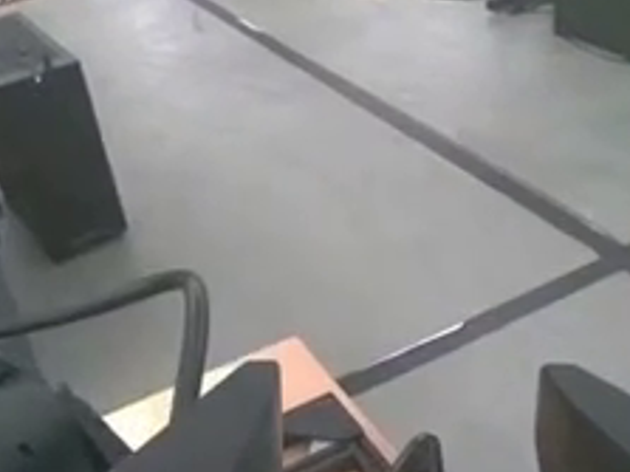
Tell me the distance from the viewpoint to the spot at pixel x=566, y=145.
119.6 in.
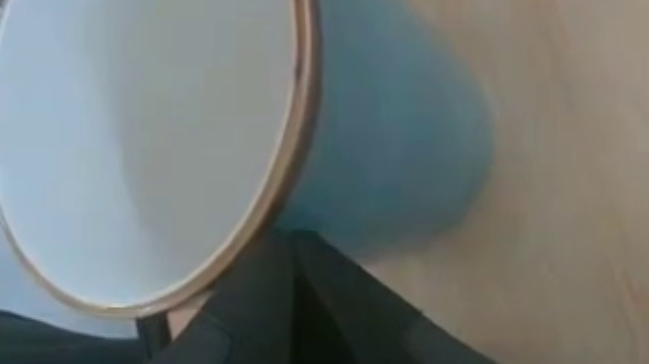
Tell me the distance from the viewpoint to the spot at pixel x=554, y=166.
7.8 in.
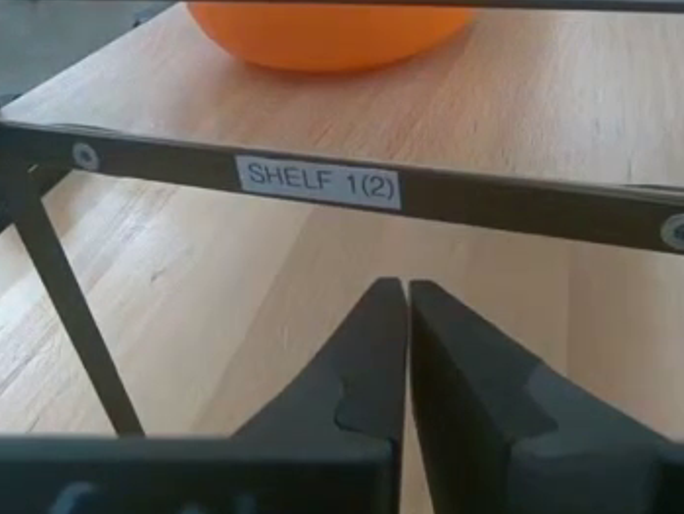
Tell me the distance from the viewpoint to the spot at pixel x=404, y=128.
4.4 in.
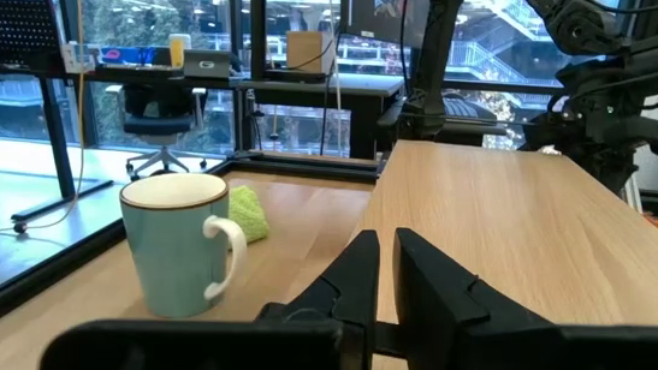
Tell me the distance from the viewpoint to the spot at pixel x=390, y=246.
8.7 in.
